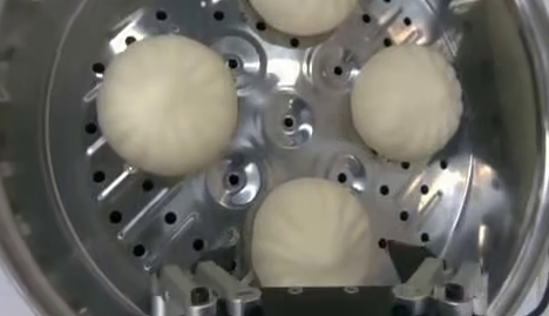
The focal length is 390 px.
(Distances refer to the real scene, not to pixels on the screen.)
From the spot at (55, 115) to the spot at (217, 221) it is 4 in.
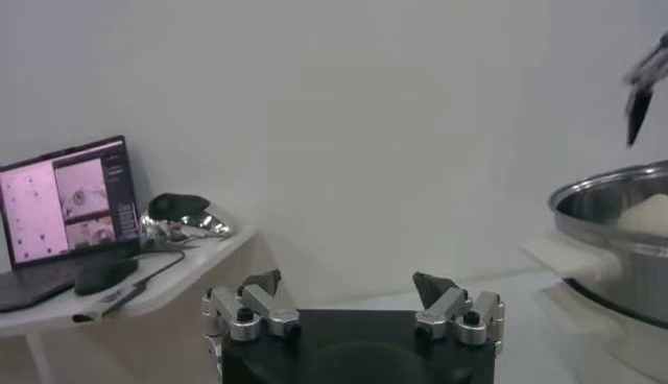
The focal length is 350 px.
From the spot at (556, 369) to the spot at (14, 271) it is 41 in.
